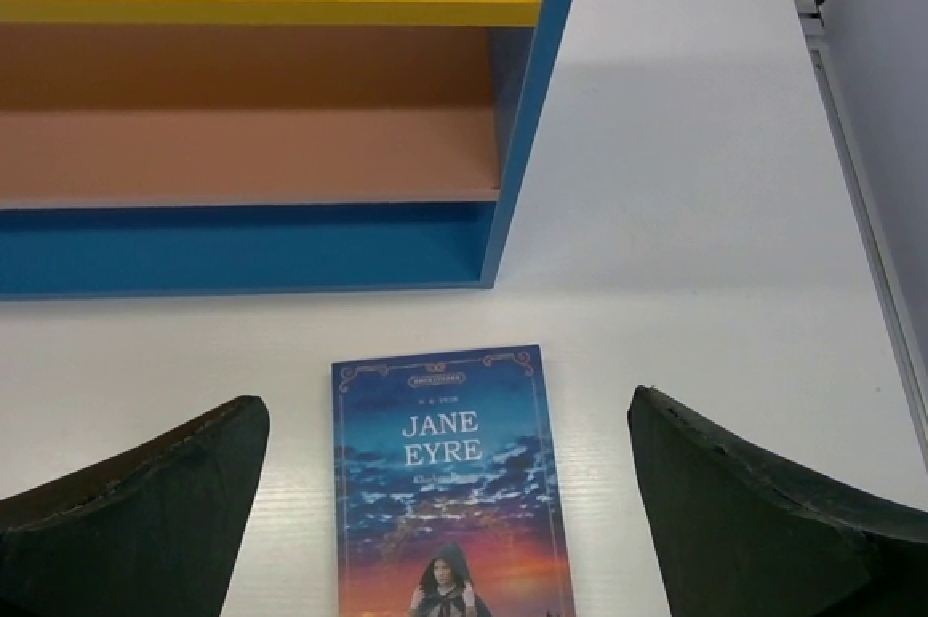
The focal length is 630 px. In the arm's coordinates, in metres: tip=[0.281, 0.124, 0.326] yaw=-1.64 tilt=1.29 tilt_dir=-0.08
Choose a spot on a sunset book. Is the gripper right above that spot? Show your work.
Sunset book: pixel (453, 557)
Going straight down, the gripper lands at: (439, 529)
Error right in the image ≈ 0.009 m
Error up in the image ≈ -0.016 m
Image right, in the arm's axes = (cos(yaw), sin(yaw)) = (cos(-1.64), sin(-1.64)) = (-0.069, -0.998)
Image up, in the arm's axes = (-sin(yaw), cos(yaw)) = (0.998, -0.069)
Move = error right × image right + error up × image up = 0.009 × (-0.069, -0.998) + (-0.016) × (0.998, -0.069) = (-0.017, -0.008) m
New position = tip + move = (0.281, 0.124) + (-0.017, -0.008) = (0.264, 0.116) m
Length of the move = √((-0.017)² + (-0.008)²) = 0.019 m
Lined up (within 0.02 m)? 0.019 < 0.02, so yes
